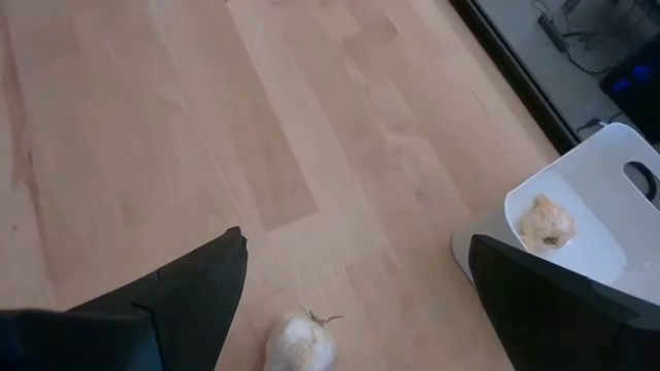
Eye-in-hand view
From the fingertips, how would one move along the gripper's axes to arrive at the whitish garlic bulb at 301,350? Report lengths in cm. A rough figure will do. Count right and up and forward as positive.
Answer:
-3, -11, 6
The white basket at 611,253: how far above or below the gripper axis, as the wrist camera sees it? Report lengths in cm. A rough figure will do. Count up as positive.
Answer:
-12
hmm, the white basket at 611,253... left of my hand or right?
Answer:
right
How much approach distance remains between the fingertips and the white basket at 611,253? Report lengths in cm. A rough figure will do.
Answer:
20
